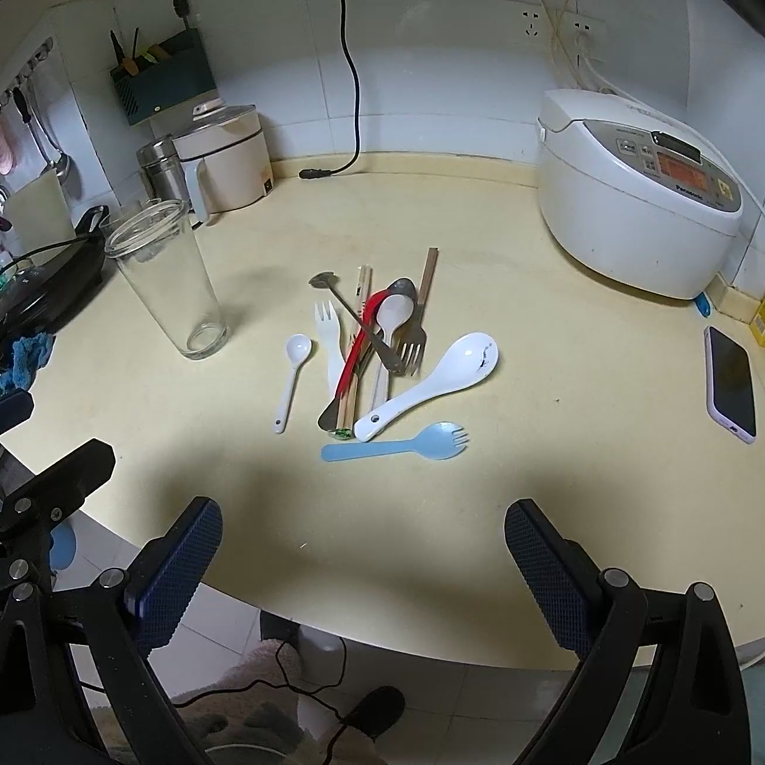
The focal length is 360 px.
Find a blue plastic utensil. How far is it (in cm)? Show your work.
Pixel: (442, 439)
Edge pixels: (337, 461), (467, 435)
Size in pixels = √((467 - 337)² + (461 - 435)²) = 133 px
True size ≈ 9.7 cm
Distance from the camera = focal length × true size / size in pixels = 360 × 9.7 / 133 = 26.3 cm
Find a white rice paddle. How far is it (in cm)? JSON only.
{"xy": [469, 359], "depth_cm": 28.6}
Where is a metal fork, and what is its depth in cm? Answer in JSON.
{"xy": [413, 338], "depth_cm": 32.2}
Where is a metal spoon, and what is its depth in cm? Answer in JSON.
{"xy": [325, 280], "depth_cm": 39.6}
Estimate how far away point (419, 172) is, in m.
0.57
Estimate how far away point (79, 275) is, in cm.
45.0
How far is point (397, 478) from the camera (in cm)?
24.9
